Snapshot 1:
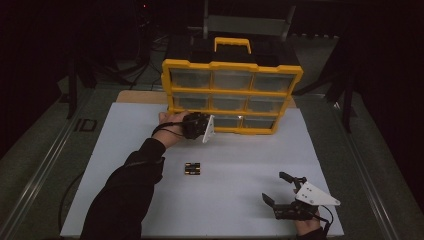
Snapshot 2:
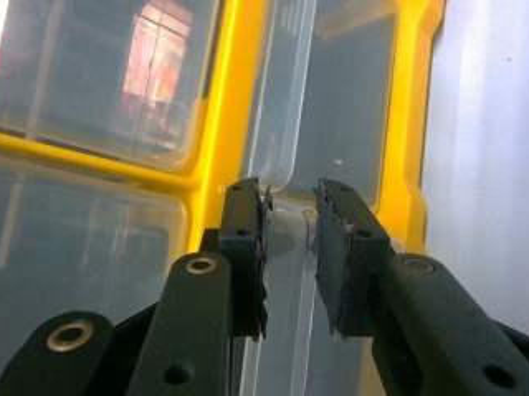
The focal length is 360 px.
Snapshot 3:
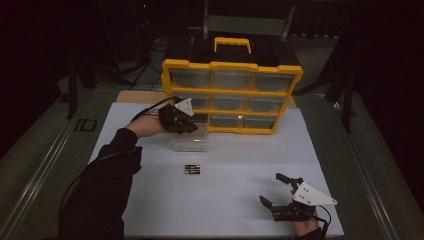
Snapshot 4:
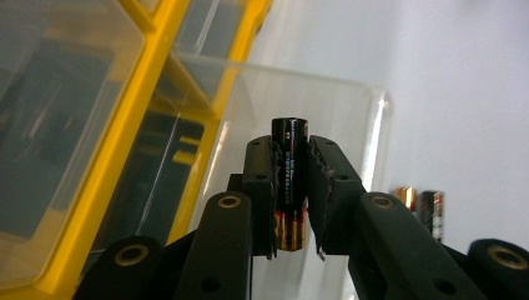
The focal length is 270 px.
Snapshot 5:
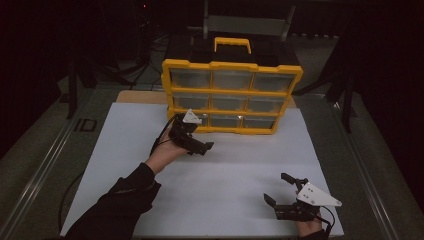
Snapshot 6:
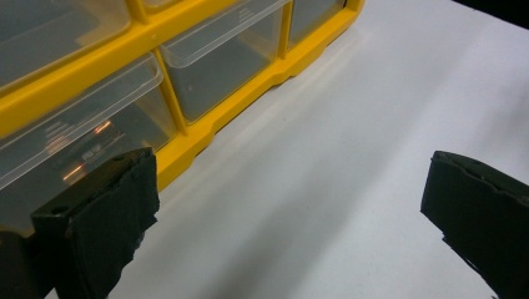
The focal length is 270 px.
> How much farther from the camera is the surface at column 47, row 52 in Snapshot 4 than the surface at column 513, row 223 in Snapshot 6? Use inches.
1.1 inches
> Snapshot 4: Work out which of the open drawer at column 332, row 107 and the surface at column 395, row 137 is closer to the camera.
the open drawer at column 332, row 107
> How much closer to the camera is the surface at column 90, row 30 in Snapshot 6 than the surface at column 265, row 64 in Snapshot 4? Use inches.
5.6 inches
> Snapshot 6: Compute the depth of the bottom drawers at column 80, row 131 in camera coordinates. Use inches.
~5.1 inches
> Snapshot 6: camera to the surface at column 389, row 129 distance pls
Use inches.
~10.0 inches
